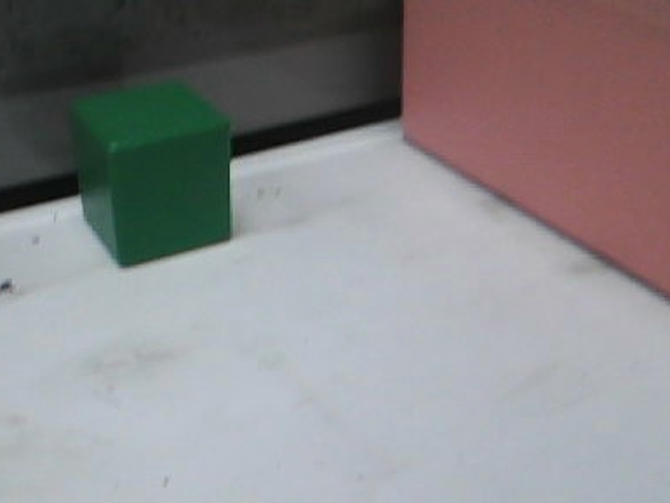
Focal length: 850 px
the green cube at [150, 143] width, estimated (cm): 6
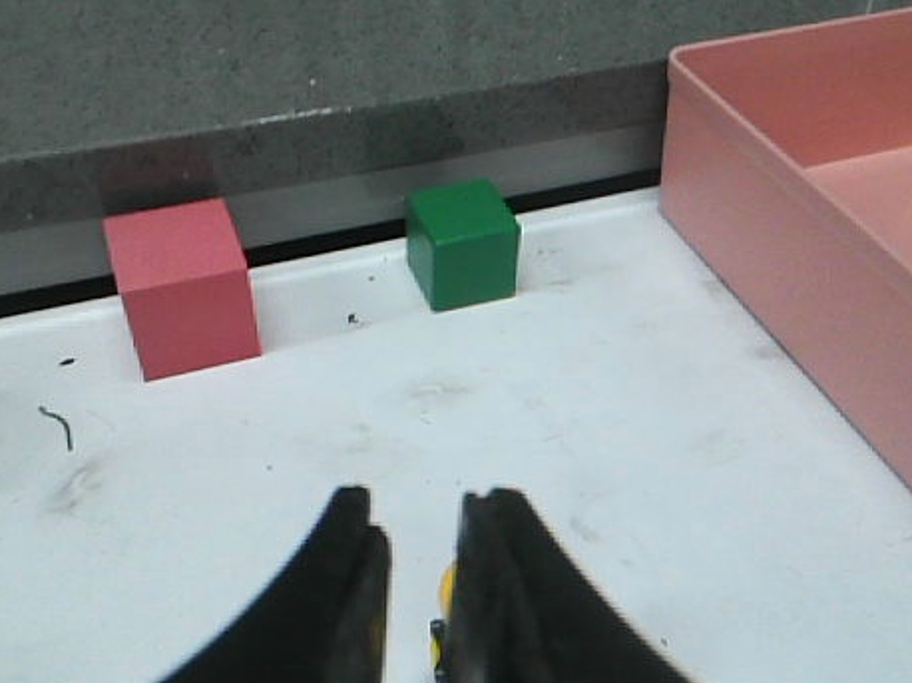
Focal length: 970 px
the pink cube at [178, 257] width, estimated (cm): 6
